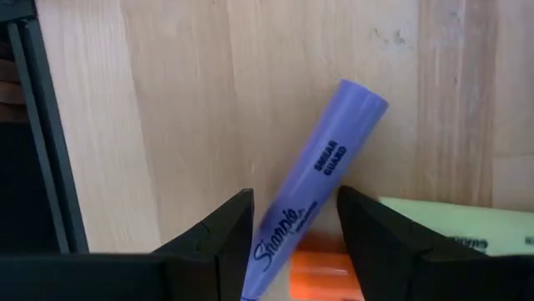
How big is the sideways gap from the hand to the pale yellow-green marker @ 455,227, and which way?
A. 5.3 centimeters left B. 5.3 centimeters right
B. 5.3 centimeters right

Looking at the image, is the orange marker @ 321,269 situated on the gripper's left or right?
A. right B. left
A. right

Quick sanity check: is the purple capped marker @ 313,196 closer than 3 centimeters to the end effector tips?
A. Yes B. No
A. Yes

